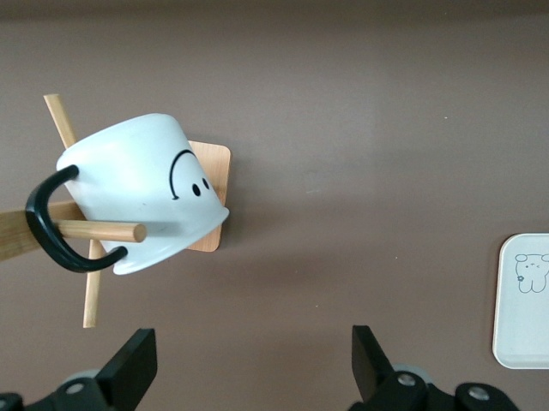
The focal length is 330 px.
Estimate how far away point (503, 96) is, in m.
0.48
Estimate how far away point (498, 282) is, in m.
0.51
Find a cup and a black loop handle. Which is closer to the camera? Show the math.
Cup: pixel (135, 171), depth ≈ 21.3 cm
Black loop handle: pixel (43, 227), depth ≈ 18.2 cm
Depths: 18.2 < 21.3
Closer to the camera: black loop handle
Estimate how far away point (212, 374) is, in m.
0.53
